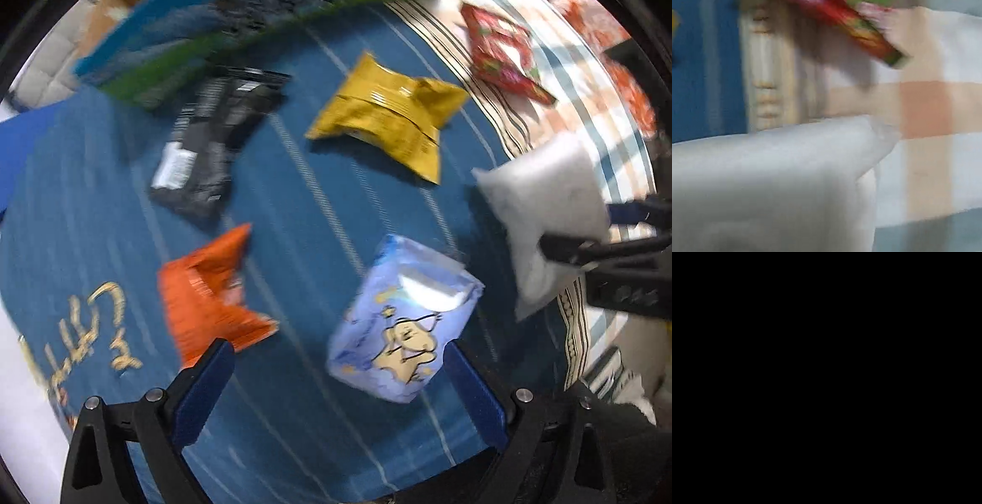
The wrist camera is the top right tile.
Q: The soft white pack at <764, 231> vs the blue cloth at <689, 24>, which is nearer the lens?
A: soft white pack
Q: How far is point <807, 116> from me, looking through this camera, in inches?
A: 7.1
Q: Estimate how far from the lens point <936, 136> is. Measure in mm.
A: 192
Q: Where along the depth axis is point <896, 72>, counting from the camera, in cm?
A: 19.0
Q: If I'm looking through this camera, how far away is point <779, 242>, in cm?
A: 8.4
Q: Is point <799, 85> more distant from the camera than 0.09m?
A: yep
